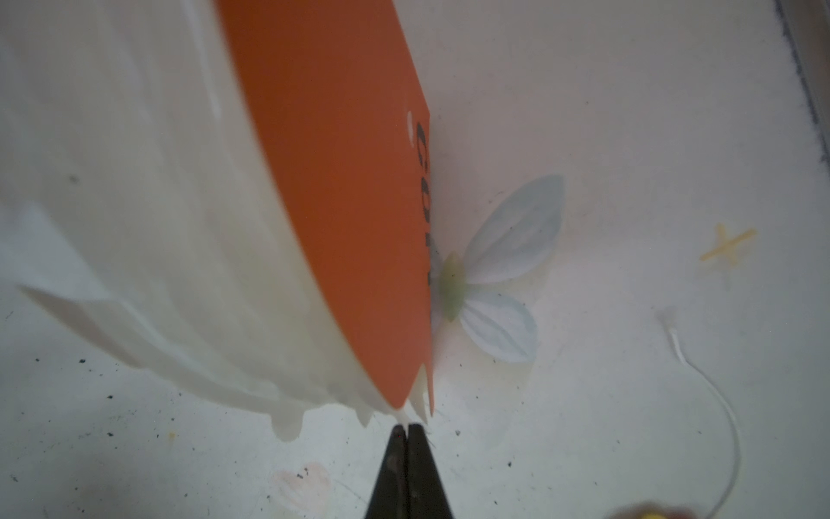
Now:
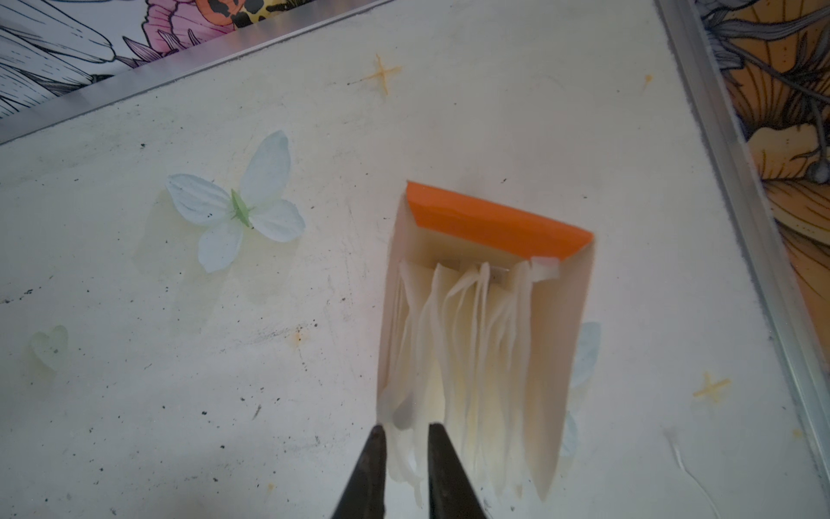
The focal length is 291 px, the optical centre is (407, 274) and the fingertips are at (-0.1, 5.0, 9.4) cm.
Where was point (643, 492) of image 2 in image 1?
[629, 397]
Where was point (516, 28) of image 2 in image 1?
out of view
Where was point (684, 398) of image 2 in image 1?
[688, 265]
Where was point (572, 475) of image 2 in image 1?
[532, 385]
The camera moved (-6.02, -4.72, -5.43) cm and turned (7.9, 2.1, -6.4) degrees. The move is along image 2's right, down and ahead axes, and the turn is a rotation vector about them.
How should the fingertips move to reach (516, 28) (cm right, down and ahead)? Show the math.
Match in image 1: out of view, so can't triangulate
Estimated depth ≈ 21.8 cm
Right of the camera ≈ 8.2 cm
Down from the camera ≈ -17.3 cm
Offset = (right, down, depth) - fingertips = (8.2, -17.3, 21.8) - (-0.1, 5.0, 9.4) = (8.3, -22.3, 12.4) cm
Would the fingertips close on that exact spot? no
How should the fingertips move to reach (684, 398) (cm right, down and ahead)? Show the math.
Match in image 1: (688, 265)
Lens distortion: small, but non-square pixels can throw off triangulation
Estimated depth ≈ 19.1 cm
Right of the camera ≈ 18.3 cm
Down from the camera ≈ 7.6 cm
Offset = (right, down, depth) - fingertips = (18.3, 7.6, 19.1) - (-0.1, 5.0, 9.4) = (18.4, 2.6, 9.7) cm
Would the fingertips close on that exact spot? no
